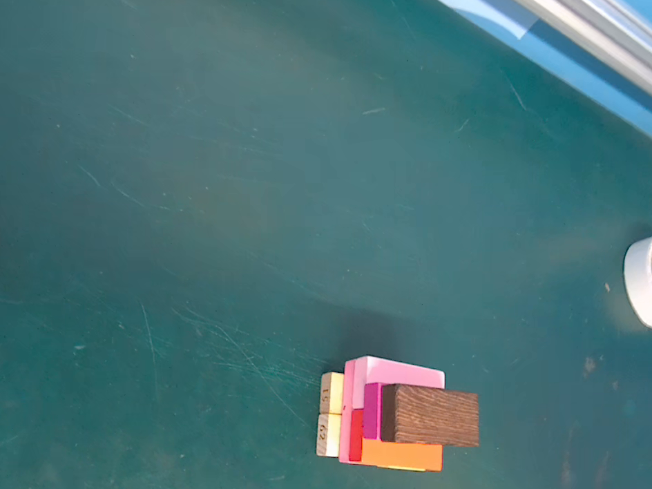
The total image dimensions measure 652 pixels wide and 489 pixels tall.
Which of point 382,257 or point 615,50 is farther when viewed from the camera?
point 615,50

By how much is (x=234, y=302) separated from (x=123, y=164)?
0.326 ft

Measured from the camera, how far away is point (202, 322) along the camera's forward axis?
273 millimetres

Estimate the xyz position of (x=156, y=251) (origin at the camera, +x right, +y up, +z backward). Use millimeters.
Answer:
(-100, -6, -274)

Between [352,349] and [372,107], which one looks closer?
[352,349]

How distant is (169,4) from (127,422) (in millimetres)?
249

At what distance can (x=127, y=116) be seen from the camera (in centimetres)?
29.1

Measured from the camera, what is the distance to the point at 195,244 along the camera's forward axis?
0.287m

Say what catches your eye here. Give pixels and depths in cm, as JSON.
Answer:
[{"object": "brown block", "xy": [432, 414], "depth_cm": 24.4}]

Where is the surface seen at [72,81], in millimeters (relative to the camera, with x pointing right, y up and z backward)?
(-146, 84, -282)

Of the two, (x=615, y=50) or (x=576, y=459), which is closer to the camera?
(x=576, y=459)

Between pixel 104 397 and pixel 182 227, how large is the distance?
10.2 cm

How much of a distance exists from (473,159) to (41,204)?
338 mm

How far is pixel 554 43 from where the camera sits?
1.636 feet

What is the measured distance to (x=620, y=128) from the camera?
1.864 ft

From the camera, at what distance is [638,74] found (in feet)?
1.559

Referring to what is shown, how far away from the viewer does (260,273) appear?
30.1 cm

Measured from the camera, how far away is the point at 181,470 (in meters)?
0.242
